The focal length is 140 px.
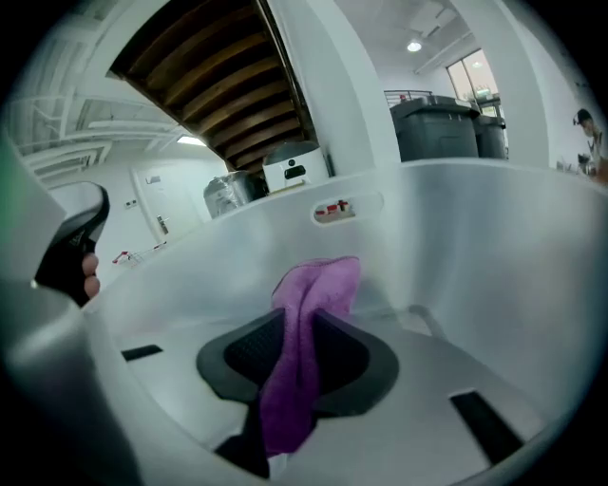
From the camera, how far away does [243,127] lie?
1400mm

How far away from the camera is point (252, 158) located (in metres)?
1.94

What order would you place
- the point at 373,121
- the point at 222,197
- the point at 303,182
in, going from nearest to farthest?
the point at 373,121 < the point at 303,182 < the point at 222,197

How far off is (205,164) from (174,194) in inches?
52.29

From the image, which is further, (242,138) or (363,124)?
(242,138)

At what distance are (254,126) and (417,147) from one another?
5.786 feet

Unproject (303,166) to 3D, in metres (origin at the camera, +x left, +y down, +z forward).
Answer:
(0.007, -0.550, 1.003)

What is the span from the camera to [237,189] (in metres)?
1.24

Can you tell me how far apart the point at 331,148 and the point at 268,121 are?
3.371ft

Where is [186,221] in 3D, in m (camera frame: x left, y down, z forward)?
(2.237, -0.357, 2.279)

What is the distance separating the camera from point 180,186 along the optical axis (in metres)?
2.21

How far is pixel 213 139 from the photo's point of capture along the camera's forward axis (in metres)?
1.46

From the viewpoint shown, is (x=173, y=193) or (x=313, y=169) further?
(x=173, y=193)

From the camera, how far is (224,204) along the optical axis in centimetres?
124.1

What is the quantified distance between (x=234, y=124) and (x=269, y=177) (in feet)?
3.61

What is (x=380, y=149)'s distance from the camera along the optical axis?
14.26 inches

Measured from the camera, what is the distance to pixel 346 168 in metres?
0.78

